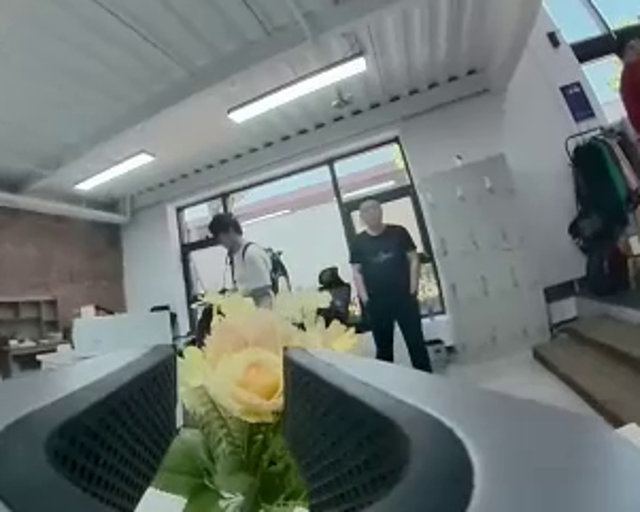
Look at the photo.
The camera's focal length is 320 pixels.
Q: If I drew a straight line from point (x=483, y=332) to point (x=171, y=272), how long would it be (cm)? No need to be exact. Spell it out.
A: three hundred ninety centimetres
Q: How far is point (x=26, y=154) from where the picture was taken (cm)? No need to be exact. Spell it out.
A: two hundred thirty-nine centimetres
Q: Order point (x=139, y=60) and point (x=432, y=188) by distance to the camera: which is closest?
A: point (x=139, y=60)
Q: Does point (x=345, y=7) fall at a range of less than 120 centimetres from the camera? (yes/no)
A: no
